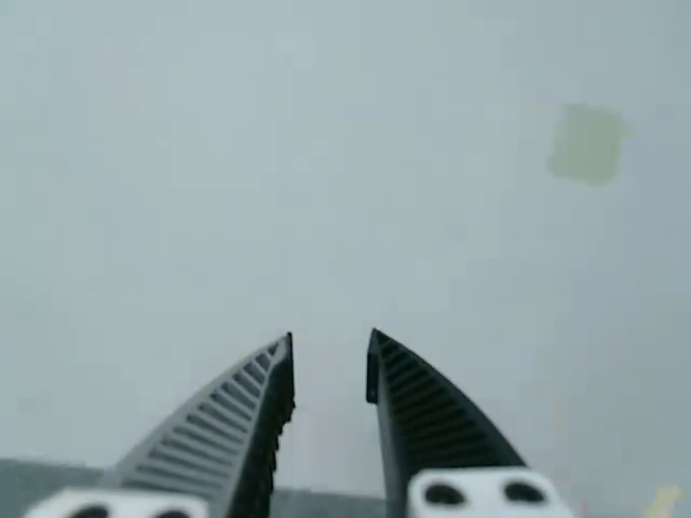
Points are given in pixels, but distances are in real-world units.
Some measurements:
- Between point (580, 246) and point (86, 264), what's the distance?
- 42.2 centimetres
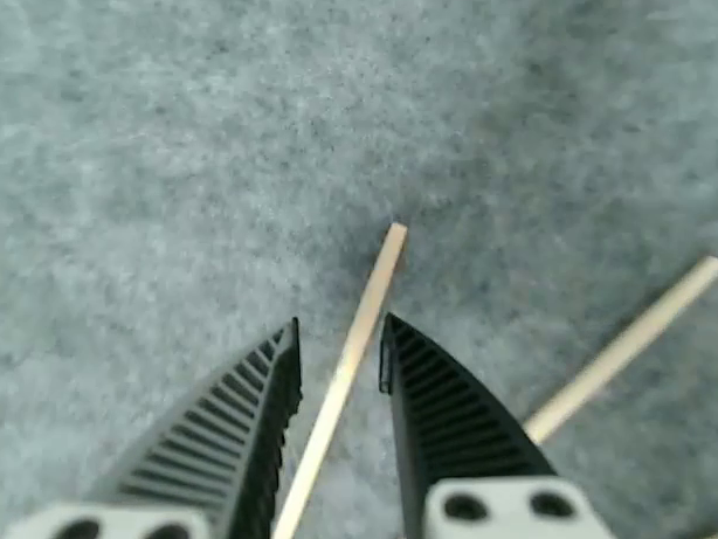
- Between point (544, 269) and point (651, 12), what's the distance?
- 7.1 centimetres
